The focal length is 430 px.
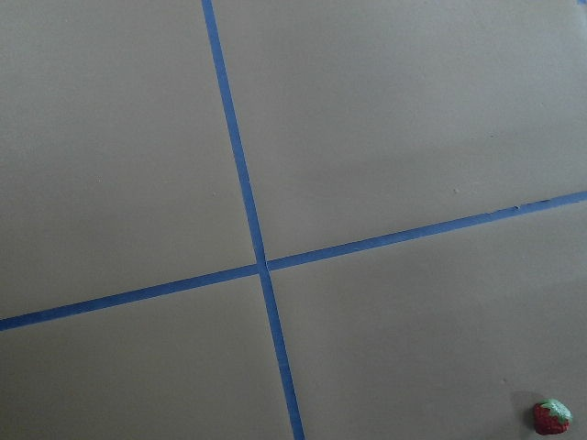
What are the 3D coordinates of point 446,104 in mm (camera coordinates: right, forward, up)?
(158, 444, 122)

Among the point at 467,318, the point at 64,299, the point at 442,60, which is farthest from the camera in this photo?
the point at 442,60

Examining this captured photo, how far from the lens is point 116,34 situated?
0.424 metres

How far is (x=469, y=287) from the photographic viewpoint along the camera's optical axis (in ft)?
1.392

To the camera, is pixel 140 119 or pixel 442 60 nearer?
pixel 140 119

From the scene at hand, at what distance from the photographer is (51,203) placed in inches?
15.78

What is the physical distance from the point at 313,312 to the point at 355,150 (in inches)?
6.53

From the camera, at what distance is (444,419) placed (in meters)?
0.408

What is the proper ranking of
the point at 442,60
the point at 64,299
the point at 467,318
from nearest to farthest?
the point at 64,299, the point at 467,318, the point at 442,60

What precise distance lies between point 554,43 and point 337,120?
0.259 meters

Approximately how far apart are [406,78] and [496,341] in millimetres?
281

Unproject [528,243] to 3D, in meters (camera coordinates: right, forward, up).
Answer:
(0.239, 0.434, -0.021)

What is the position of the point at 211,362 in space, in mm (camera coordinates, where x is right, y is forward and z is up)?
(-77, 397, -130)

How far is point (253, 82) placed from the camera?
0.430m

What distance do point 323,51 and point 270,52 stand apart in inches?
2.16

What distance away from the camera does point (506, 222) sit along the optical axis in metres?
0.435

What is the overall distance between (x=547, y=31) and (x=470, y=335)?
34.0 cm

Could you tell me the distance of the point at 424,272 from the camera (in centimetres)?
42.2

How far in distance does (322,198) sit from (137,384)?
0.245 m

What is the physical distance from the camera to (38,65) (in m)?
0.414

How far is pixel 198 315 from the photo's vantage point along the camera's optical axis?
0.400 metres

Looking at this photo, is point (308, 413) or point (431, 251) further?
point (431, 251)

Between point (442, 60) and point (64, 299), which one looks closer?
point (64, 299)
